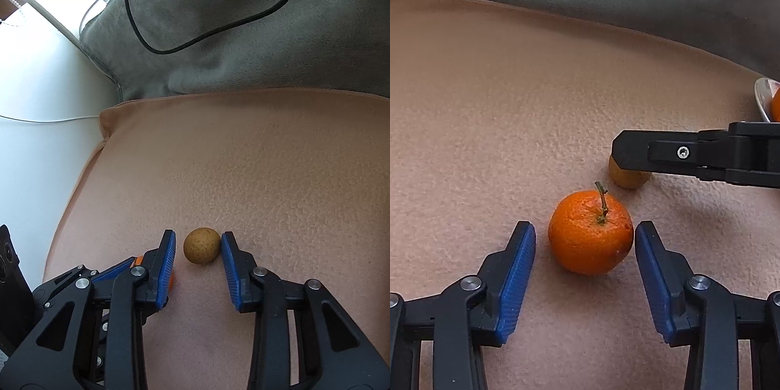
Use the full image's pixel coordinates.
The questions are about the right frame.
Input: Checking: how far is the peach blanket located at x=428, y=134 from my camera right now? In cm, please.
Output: It's 13.9 cm away.
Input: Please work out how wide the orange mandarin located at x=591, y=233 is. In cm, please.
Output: About 3.5 cm.
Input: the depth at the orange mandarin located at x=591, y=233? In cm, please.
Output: The depth is 10.8 cm.
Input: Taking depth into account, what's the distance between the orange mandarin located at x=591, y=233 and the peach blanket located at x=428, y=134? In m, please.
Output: About 0.102 m, straight-line.
